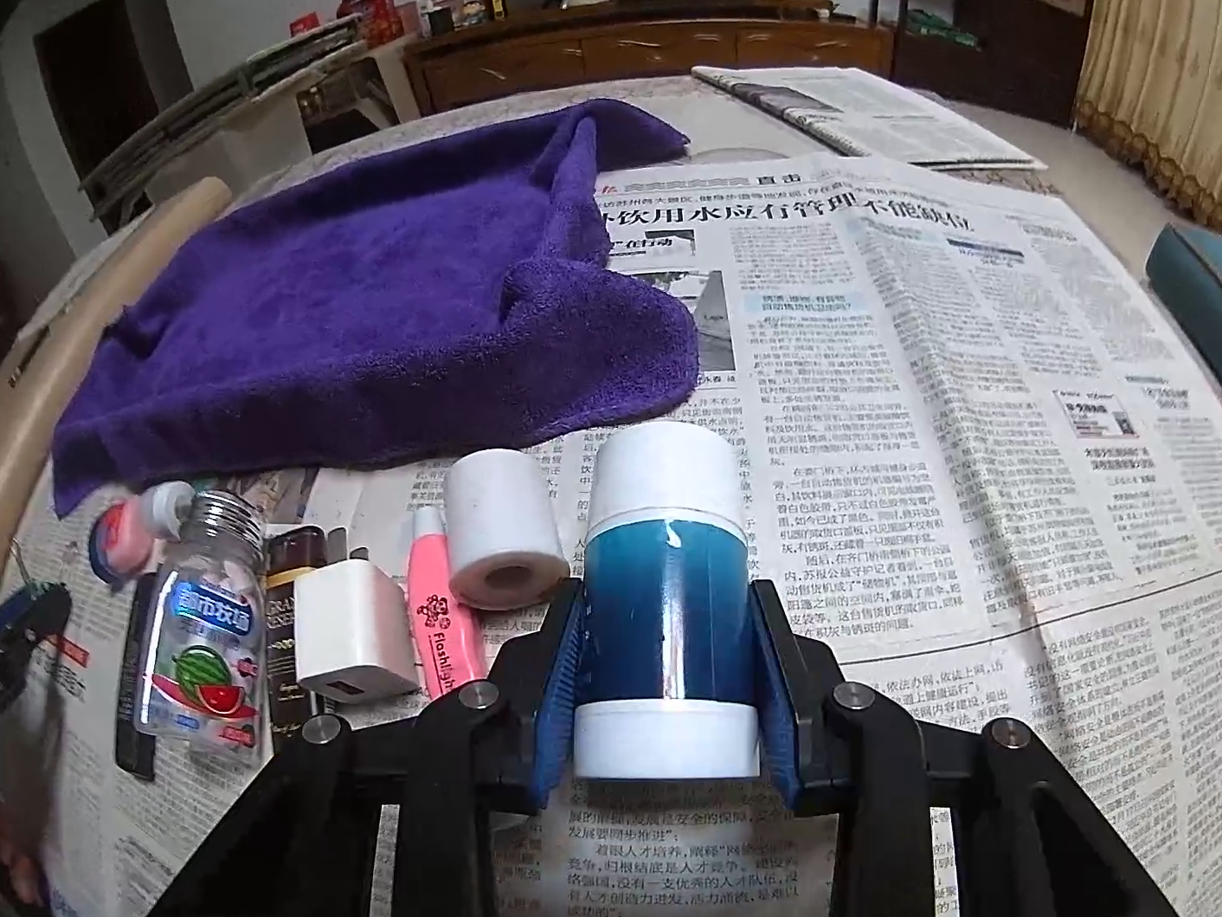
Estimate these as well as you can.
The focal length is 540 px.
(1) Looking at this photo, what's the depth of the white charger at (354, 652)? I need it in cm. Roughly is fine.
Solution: around 10 cm
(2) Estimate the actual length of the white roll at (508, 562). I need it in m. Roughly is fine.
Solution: around 0.04 m
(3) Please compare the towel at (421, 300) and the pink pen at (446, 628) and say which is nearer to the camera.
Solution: the pink pen
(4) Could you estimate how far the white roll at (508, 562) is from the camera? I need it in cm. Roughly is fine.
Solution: around 12 cm
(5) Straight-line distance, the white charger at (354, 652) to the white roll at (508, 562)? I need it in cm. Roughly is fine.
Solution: around 4 cm
